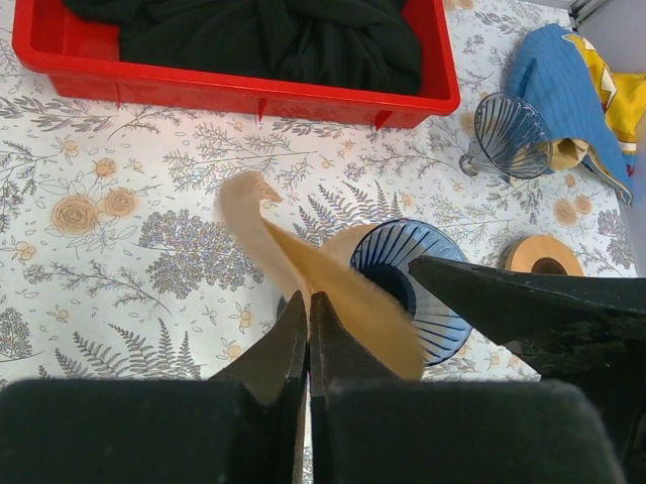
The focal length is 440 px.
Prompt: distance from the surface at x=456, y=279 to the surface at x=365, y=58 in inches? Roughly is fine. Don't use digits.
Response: Fourteen inches.

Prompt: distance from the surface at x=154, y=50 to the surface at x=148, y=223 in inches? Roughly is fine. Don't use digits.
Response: Seven inches.

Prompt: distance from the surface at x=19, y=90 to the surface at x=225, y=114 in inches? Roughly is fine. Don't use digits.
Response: Eight inches.

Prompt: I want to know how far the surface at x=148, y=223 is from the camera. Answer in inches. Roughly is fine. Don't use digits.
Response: Seventeen inches.

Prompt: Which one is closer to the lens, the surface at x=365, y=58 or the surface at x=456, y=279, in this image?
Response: The surface at x=456, y=279.

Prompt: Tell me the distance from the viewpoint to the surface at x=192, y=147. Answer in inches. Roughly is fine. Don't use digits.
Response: Eighteen inches.

